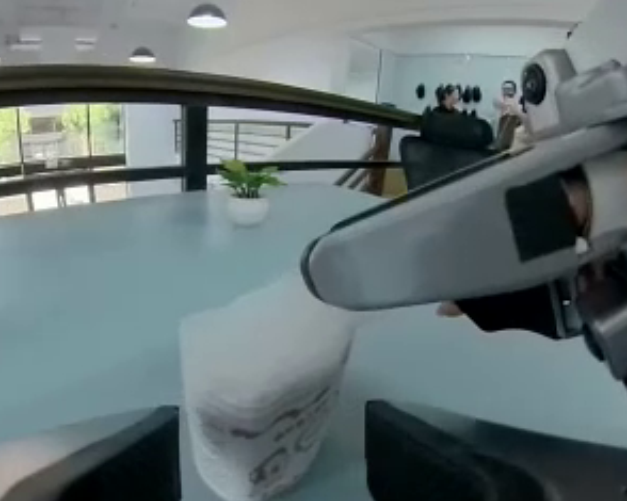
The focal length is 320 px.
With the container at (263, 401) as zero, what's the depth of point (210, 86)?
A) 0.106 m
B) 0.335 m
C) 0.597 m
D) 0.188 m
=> C)
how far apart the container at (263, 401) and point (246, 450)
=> 0.022 m
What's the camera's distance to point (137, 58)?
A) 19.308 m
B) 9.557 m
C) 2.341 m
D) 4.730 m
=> D)
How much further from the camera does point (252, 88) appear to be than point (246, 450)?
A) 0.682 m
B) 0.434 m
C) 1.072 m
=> A)
